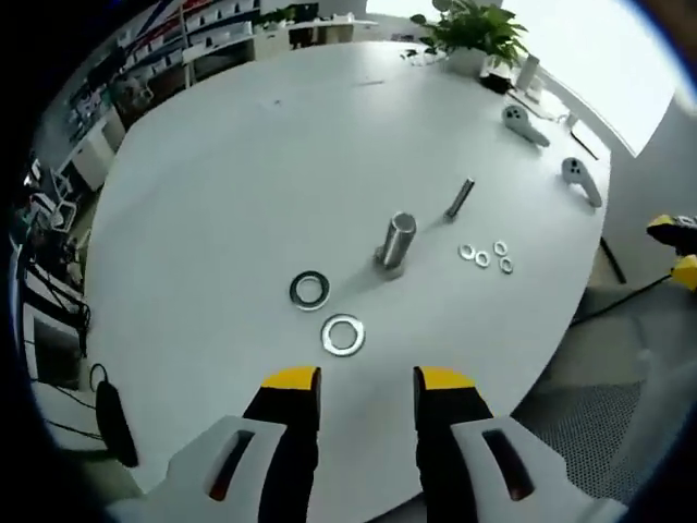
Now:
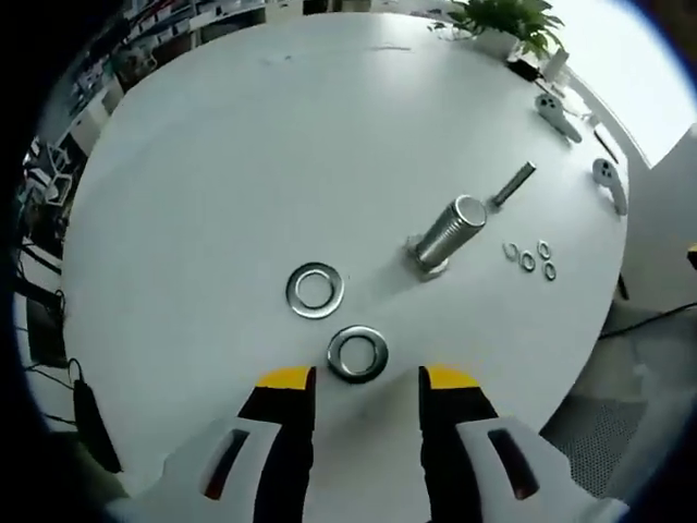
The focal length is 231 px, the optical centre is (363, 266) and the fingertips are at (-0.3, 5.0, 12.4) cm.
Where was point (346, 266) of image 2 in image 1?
[332, 272]
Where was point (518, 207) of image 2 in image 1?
[478, 213]
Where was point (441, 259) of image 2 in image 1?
[398, 261]
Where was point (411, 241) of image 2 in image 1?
[379, 250]
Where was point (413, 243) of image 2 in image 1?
[380, 252]
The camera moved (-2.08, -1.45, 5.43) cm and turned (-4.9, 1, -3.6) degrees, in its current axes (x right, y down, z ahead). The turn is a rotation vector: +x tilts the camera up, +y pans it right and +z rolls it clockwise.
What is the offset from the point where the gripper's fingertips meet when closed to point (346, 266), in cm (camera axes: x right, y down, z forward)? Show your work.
Match in image 1: (332, 272)
Lens distortion: small
With the camera's turn undone = (332, 272) rotated by (4.9, -1, 3.6) degrees = (328, 250)
Shift in x = 328 - 346 = -18 px
Pixels from centre = 328 - 363 = -35 px
Depth = (focal length * move right - pixels from centre * move ahead) / shift = (231 * (-2.08) - (-35) * 5.43) / (-18) = (-480.48 - (-190.05)) / (-18) = -290.43 / (-18) = 16.1 cm
Right of the camera = (x - centre x) * depth / focal length = (346 - 363) * 16.1 / 231 = -1.2 cm
Down from the camera = (y - centre y) * depth / focal length = (266 - 266) * 16.1 / 231 = 0.0 cm
From the fingertips = (right, down, depth) - fingertips = (-1.2, 0.0, 16.1) - (-0.3, 5.0, 12.4) = (-0.9, -5.0, 3.7) cm
Between the fingers? no
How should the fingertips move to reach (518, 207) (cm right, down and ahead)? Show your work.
Match in image 1: (478, 213)
Lens distortion: too large to triangulate
Depth by eye ≈ 18.8 cm
Right of the camera ≈ 15.6 cm
Down from the camera ≈ -5.9 cm
From the fingertips = (right, down, depth) - fingertips = (15.6, -5.9, 18.8) - (-0.3, 5.0, 12.4) = (15.9, -10.9, 6.4) cm
Between the fingers? no
